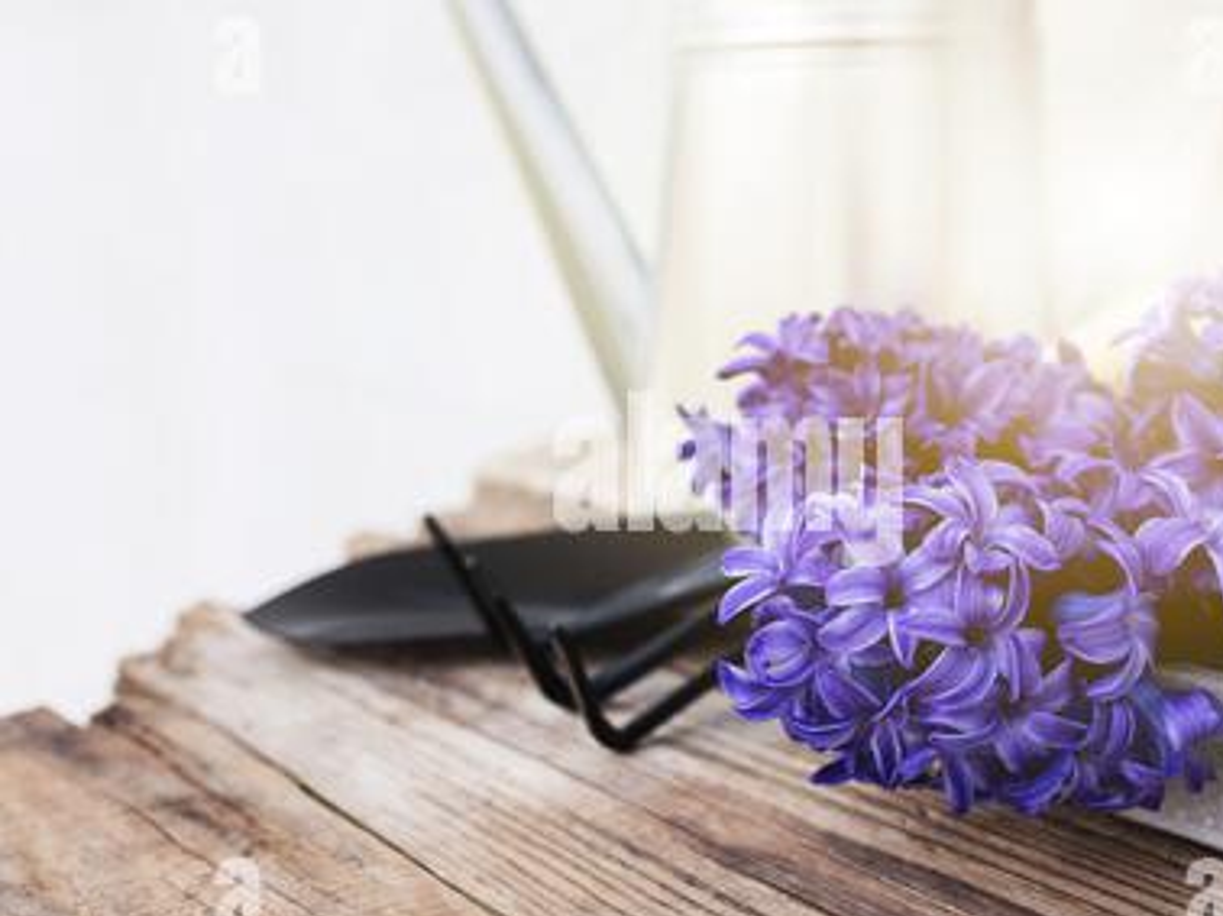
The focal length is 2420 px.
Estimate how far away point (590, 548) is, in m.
0.867
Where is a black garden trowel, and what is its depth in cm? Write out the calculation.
Position in the image: (532, 610)
Endpoints: (253, 610), (713, 616)
Span in pixels = √((713 - 253)² + (616 - 610)²) = 460 px
Physical span ≈ 15.7 cm
Depth = focal length × physical span / span in pixels = 2420 × 15.7 / 460 = 82.6 cm
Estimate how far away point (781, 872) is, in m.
0.644
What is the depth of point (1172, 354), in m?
0.654
